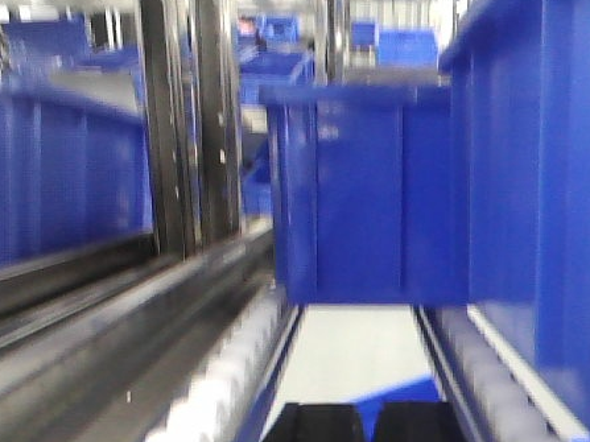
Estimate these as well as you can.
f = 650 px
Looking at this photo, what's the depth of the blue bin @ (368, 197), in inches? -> 20.5 in.
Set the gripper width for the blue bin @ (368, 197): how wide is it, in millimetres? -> 153 mm.
